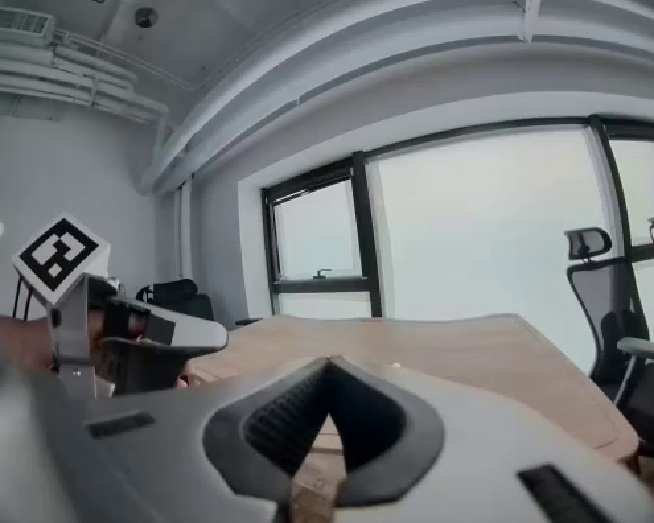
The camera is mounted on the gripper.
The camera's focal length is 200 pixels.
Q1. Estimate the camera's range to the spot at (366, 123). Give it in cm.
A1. 95 cm.

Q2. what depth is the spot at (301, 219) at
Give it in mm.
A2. 1600 mm.

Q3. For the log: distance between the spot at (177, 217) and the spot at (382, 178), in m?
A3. 1.90 m.

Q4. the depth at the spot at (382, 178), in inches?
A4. 51 in.

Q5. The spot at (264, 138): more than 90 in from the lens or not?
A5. No.

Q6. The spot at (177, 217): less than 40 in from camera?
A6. No.

